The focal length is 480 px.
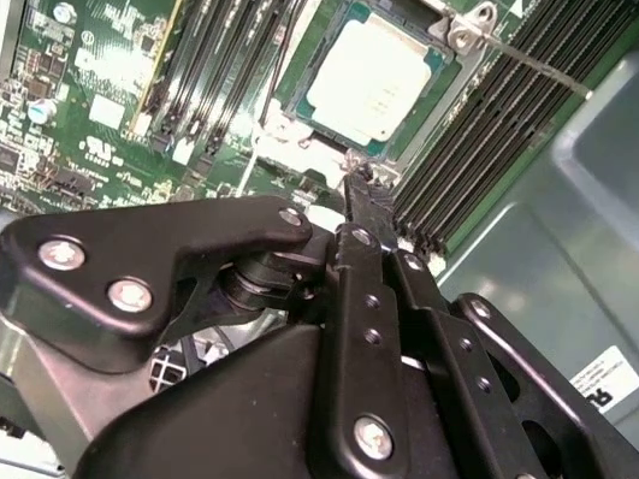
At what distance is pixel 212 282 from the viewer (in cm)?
10.3

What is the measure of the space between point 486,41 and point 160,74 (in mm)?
133

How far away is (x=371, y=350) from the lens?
8.0 cm

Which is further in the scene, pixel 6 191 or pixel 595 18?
pixel 6 191

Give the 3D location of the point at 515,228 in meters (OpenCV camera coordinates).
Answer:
(0.093, -0.005, 0.224)

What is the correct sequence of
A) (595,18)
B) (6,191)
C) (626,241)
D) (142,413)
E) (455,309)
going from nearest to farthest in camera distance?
(142,413) → (455,309) → (626,241) → (595,18) → (6,191)

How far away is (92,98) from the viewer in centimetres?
20.8

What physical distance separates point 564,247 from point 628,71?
83 mm

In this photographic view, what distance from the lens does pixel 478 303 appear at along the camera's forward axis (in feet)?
0.402

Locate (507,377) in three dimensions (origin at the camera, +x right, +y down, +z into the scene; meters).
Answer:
(0.043, 0.031, 0.108)

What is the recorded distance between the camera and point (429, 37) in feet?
0.631

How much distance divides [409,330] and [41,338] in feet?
0.235

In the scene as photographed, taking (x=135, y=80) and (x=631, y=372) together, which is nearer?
(x=631, y=372)

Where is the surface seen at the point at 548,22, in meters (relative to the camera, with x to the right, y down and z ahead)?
(0.094, -0.089, 0.191)

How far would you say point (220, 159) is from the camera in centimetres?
22.6

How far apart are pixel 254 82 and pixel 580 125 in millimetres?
148

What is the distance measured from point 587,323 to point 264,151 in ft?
0.477

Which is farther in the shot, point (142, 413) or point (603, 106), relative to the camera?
point (603, 106)

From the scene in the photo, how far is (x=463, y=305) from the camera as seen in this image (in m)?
0.121

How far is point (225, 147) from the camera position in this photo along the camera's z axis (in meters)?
0.223

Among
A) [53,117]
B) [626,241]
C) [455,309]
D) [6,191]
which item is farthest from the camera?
[6,191]

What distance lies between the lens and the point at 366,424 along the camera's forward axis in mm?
65

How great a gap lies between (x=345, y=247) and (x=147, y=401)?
0.061 meters
